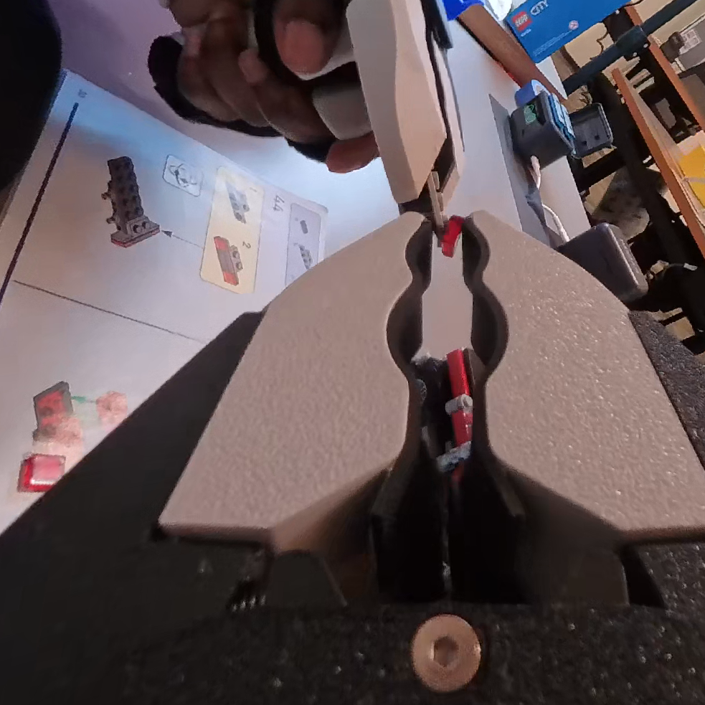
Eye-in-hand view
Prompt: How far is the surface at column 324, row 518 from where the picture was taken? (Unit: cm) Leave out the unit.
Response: 7.1

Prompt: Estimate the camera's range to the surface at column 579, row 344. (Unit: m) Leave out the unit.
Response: 0.085

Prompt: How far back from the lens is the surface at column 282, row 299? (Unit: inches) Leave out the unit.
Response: 4.0

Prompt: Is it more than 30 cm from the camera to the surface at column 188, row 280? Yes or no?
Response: no

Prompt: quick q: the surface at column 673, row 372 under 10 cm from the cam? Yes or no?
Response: yes

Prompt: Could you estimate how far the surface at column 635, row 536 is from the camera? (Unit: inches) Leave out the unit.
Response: 2.5

